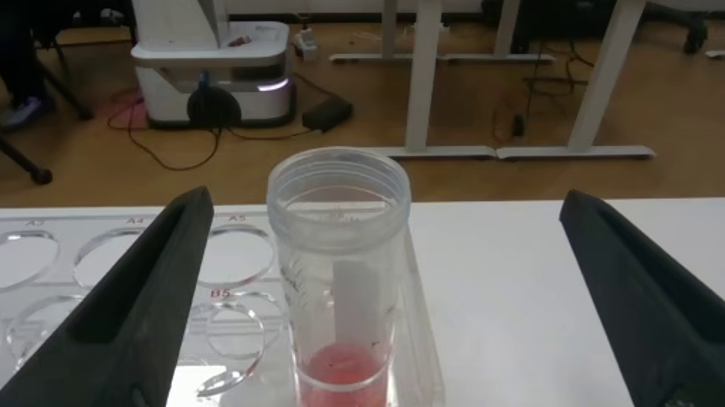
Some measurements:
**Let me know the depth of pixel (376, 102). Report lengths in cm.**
203.1cm.

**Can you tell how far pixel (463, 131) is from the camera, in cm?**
185.3cm.

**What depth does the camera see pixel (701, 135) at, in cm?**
187.0cm.

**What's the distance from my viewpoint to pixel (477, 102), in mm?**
2059mm.

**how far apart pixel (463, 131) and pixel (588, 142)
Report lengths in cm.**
45.3cm.

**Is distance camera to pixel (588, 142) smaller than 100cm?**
No.

